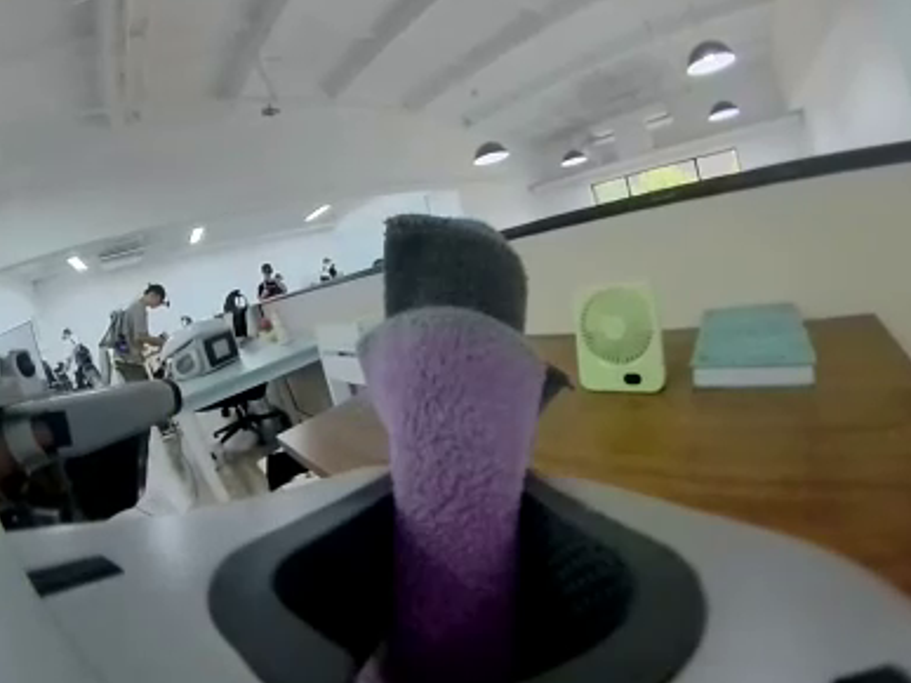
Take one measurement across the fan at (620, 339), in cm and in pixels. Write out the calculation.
Actual size ≈ 12.6 cm
Endpoints: (579, 343), (661, 336)
Apparent size = √((661 − 579)² + (343 − 336)²) = 82 px
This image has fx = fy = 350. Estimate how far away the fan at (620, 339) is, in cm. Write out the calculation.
Distance from the camera = focal length × actual size ÷ apparent size = 350 × 12.6 ÷ 82 = 53.8 cm
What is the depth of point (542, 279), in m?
0.862
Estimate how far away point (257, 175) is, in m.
3.997
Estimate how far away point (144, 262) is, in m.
3.970
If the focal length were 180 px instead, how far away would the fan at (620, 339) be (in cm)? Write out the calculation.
Distance from the camera = focal length × actual size ÷ apparent size = 180 × 12.6 ÷ 82 = 27.7 cm
